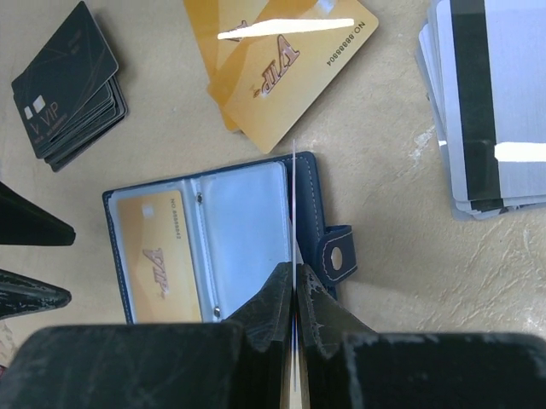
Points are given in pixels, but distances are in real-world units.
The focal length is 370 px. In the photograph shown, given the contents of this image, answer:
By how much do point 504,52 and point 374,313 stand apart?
13.4cm

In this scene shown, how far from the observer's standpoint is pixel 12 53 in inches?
11.76

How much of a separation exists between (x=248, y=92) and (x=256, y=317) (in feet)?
0.466

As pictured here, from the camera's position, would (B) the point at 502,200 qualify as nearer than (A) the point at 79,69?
Yes

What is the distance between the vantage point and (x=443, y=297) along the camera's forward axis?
0.175 m

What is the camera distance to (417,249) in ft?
0.585

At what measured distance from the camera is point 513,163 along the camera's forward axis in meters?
0.144

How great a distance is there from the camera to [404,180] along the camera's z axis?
17.8 cm

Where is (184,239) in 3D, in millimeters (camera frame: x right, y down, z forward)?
(-53, 21, 229)

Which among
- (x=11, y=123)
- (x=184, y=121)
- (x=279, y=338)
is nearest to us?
(x=279, y=338)

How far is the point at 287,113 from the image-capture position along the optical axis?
19.1 centimetres

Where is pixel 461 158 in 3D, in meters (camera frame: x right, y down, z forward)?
(0.081, -0.019, 0.152)

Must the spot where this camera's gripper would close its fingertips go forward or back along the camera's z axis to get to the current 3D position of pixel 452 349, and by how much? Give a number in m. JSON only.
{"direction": "back", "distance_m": 0.117}

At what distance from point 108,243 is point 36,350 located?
0.846 feet

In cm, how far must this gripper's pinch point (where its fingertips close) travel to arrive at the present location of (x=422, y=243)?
7.2

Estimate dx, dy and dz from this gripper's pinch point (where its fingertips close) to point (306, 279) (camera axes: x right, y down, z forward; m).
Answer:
(0.002, -0.004, -0.029)

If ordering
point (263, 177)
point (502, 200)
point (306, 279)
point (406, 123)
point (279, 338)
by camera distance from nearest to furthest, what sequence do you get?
point (279, 338) → point (306, 279) → point (502, 200) → point (406, 123) → point (263, 177)

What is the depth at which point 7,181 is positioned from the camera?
31.7cm

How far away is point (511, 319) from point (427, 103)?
4.27 inches

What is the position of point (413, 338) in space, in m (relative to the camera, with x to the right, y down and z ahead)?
(0.013, 0.012, 0.032)

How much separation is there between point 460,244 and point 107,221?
0.755 feet

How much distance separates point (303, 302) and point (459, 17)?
134 mm

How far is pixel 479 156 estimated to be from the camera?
149 mm

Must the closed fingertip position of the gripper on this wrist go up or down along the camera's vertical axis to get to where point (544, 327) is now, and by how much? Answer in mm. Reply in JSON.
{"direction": "down", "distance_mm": 28}

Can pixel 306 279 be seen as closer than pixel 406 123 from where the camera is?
Yes

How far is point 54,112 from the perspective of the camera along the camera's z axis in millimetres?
267

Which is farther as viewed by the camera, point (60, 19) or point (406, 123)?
point (60, 19)
